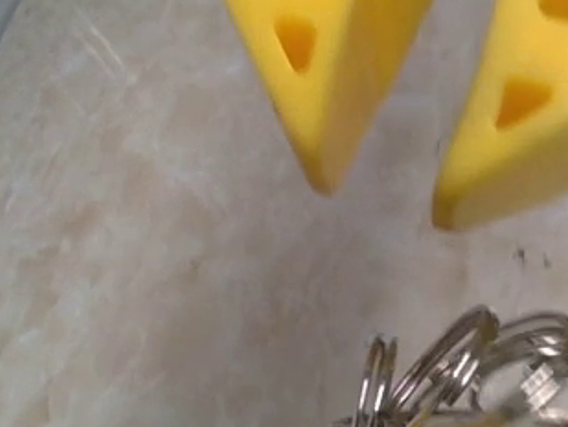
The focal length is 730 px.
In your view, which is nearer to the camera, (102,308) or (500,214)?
(500,214)

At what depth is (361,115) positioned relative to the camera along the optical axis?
101 mm

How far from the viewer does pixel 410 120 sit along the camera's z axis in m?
0.515

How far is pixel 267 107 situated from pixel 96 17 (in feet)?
0.943

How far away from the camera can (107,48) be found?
0.732m

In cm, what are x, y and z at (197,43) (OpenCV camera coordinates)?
(-7.8, -15.5, 67.6)

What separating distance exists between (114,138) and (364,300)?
30.1 cm

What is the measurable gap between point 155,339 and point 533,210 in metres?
0.264

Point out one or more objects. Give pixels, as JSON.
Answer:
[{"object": "silver-ringed grey keyring", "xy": [508, 387]}]

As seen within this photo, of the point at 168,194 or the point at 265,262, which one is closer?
the point at 265,262

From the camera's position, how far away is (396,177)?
49.1 centimetres

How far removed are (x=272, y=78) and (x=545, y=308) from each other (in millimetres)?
349

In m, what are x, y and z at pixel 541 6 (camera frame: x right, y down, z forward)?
(0.028, -0.023, 0.077)

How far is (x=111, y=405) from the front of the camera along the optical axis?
0.483 metres

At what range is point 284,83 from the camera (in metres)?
0.085

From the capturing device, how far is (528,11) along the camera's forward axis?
0.250ft

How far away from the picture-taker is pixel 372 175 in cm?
50.1

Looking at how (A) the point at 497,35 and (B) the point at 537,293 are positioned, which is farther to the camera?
(B) the point at 537,293
